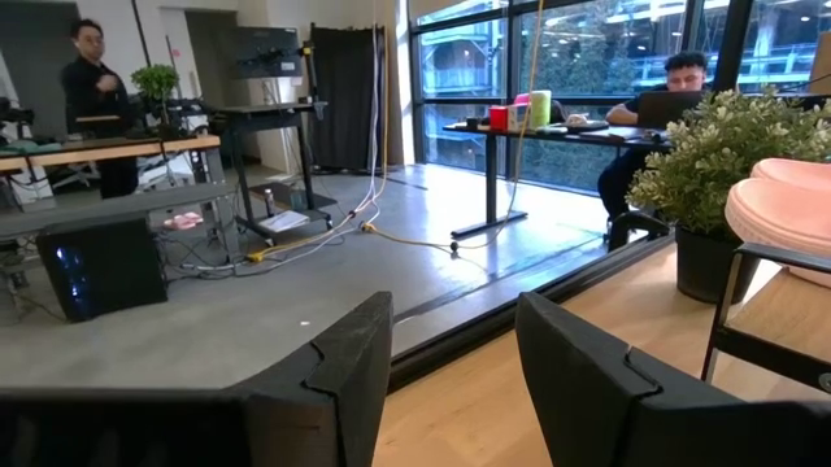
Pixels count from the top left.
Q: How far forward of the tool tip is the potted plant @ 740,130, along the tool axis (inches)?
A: Approximately 12 inches.
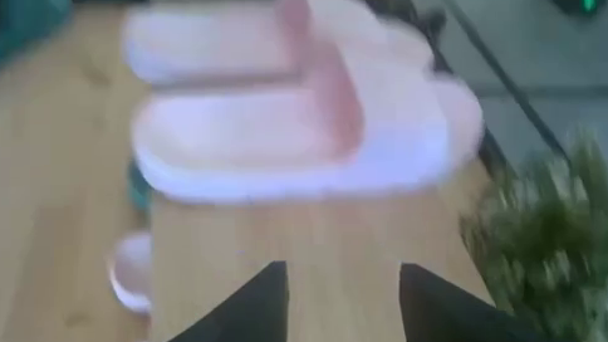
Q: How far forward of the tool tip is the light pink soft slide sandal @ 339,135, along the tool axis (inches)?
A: Approximately 7 inches.
